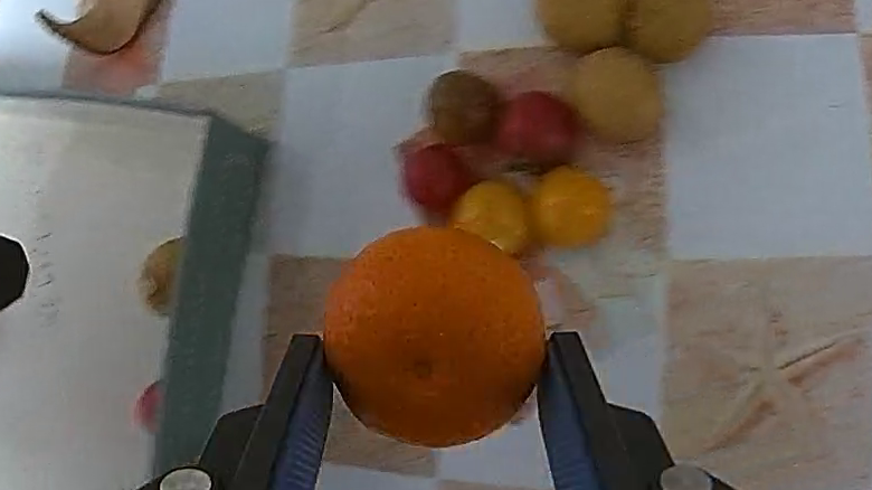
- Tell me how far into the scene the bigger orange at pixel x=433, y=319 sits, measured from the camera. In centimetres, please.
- 10.5 cm.
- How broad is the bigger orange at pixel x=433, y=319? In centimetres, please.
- 3.5 cm.
